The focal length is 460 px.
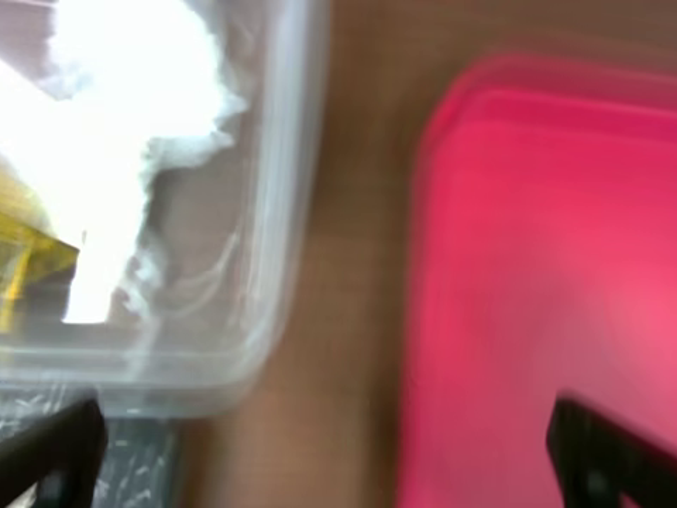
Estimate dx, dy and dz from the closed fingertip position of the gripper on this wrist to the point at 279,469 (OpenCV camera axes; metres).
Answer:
(-0.028, 0.077, 0.140)

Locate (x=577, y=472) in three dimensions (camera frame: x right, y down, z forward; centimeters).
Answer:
(4.4, 4.0, 8.5)

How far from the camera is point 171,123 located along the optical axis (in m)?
0.22

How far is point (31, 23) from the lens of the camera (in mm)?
210

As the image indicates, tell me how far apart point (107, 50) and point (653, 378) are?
13.54 inches

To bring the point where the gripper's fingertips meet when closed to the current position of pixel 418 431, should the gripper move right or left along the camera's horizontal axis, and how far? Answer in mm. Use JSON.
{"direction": "right", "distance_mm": 45}

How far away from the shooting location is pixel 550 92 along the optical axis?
0.836 ft

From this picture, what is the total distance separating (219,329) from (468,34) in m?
0.20

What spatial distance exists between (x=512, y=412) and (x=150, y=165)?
0.23 meters

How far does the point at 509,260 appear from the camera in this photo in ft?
0.83

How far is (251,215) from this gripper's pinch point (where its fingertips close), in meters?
0.15

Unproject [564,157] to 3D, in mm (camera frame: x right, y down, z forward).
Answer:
(126, -54, 257)

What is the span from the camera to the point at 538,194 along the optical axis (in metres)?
0.26

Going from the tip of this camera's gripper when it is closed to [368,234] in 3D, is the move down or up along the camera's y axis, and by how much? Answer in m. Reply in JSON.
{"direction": "up", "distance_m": 0.044}

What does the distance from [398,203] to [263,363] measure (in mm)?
109

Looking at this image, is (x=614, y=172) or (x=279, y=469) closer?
(x=279, y=469)

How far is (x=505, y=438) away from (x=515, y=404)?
1.9cm

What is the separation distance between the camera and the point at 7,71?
0.685 ft

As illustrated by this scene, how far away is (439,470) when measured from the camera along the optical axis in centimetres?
24.7

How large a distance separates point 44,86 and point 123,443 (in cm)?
17.4

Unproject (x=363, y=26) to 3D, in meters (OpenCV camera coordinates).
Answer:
(0.013, -0.119, 0.239)

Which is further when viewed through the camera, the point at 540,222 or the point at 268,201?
the point at 540,222

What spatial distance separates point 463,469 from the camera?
0.818 ft

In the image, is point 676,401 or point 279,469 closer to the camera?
point 279,469

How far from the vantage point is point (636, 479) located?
0.07 m
